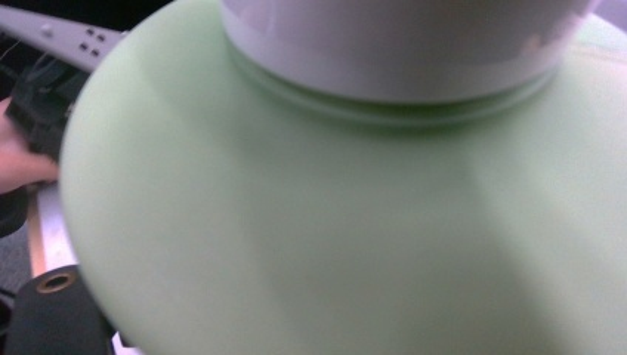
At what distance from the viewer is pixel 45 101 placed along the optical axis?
241 mm

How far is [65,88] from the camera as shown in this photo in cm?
24.5

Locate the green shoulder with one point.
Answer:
(311,222)

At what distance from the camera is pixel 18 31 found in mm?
221

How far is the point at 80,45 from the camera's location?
0.234 meters
